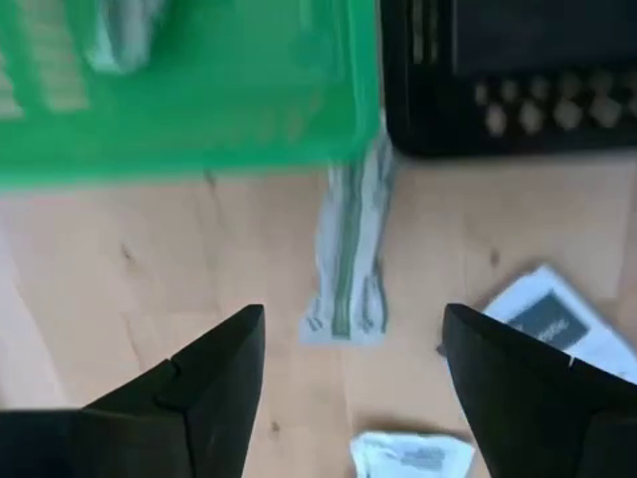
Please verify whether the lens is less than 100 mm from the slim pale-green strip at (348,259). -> No
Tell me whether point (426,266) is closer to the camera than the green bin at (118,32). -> No
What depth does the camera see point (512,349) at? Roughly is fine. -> It's 8 cm away.
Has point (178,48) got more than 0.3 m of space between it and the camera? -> No
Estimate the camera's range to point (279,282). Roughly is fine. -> Somewhere near 16 cm.
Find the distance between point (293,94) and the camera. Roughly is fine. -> 13 cm or so.
